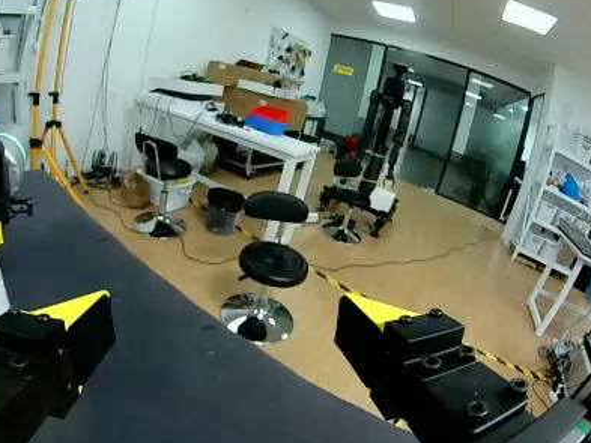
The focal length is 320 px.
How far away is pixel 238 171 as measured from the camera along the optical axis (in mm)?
3242

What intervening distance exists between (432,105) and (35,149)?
487.6cm

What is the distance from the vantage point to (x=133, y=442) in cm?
23.7

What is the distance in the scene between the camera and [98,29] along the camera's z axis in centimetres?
170.2

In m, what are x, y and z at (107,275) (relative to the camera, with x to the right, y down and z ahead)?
(-0.300, 0.095, 0.446)

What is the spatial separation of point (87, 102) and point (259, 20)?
2246mm

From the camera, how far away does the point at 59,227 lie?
50.0 cm

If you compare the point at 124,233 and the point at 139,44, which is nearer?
the point at 124,233

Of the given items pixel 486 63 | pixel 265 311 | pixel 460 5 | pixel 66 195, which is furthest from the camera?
pixel 486 63

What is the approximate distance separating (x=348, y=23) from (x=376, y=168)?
3.218m

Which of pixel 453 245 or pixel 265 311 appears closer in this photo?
pixel 265 311

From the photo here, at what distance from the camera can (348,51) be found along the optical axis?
467.8 cm

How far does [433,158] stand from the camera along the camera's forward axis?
14.945 feet

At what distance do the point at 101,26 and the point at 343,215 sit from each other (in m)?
2.622

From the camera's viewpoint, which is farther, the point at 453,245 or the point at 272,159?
the point at 272,159

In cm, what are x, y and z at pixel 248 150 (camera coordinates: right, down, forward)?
(-46.0, -71.0, 310.6)

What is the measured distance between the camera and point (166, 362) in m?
0.349

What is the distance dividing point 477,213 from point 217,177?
3.873 m

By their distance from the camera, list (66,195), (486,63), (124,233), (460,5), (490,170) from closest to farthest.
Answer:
(66,195)
(124,233)
(460,5)
(486,63)
(490,170)

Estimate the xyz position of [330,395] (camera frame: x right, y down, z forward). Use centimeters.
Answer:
(5.5, 22.8, 37.2)

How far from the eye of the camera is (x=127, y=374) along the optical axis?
0.310m

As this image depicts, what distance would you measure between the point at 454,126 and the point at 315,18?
2661 mm

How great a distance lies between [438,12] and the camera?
285.2 cm
